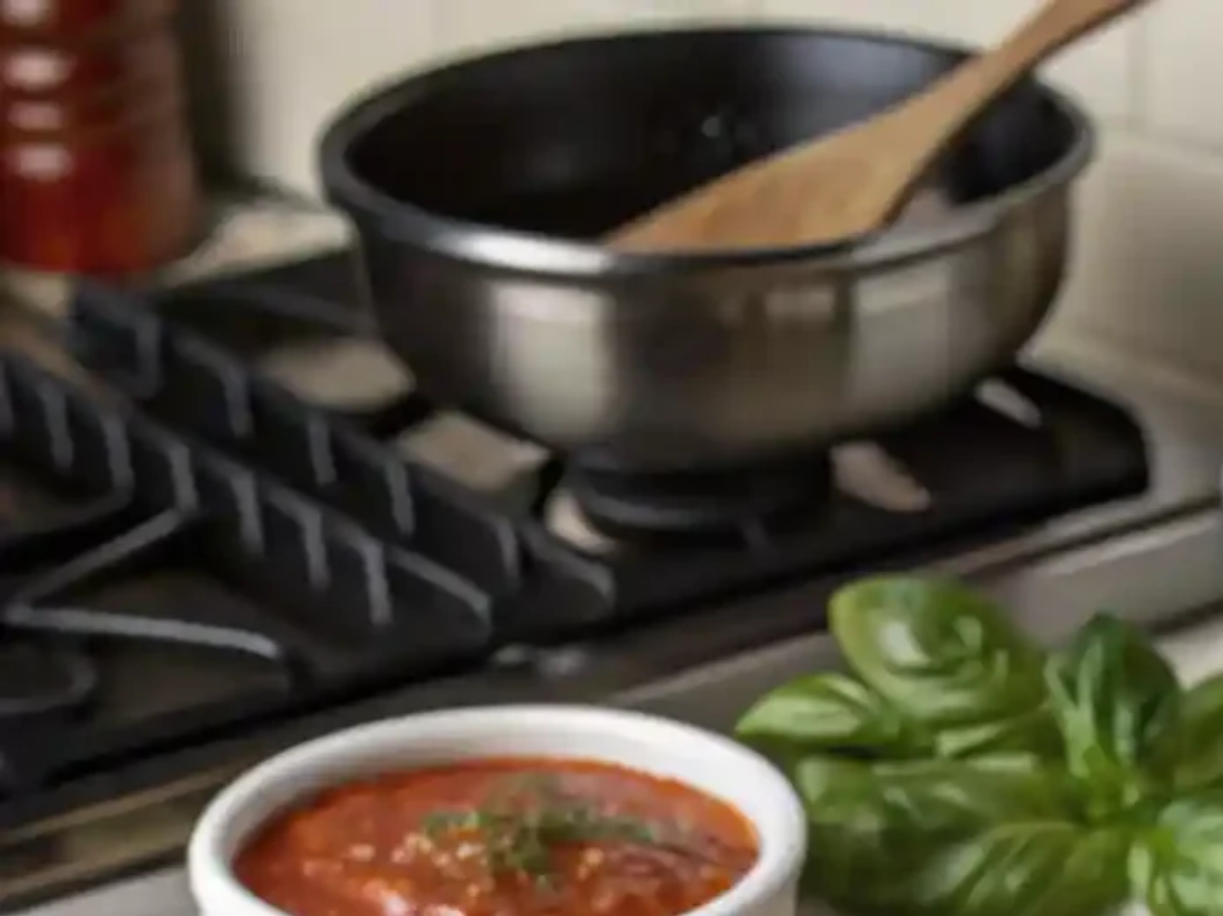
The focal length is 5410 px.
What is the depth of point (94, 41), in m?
1.483
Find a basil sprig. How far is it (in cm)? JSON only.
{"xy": [1073, 782], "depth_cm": 110.1}
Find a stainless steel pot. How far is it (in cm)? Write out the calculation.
Location: (689, 325)
Edge pixels: (353, 223), (1063, 260)
Span in the image = sqrt((1063 - 353)**2 + (260 - 223)**2) = 711 px
Real span ~ 15.8 cm
Distance = focal length * real span / span in the image = 5410 * 15.8 / 711 = 120.2 cm
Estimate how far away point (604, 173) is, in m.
1.331
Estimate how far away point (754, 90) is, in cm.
132.7
